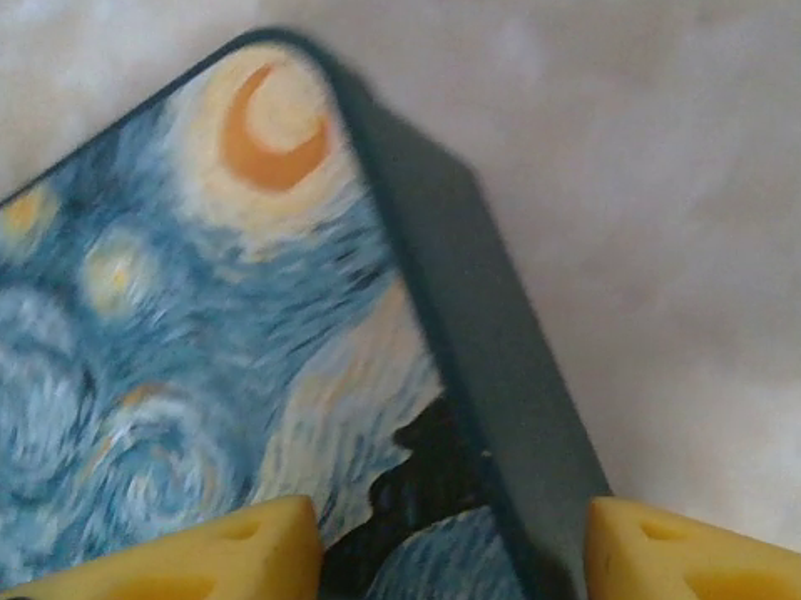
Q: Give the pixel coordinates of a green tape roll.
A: green tape roll not visible
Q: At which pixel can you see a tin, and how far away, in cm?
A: (x=127, y=326), 10.6 centimetres
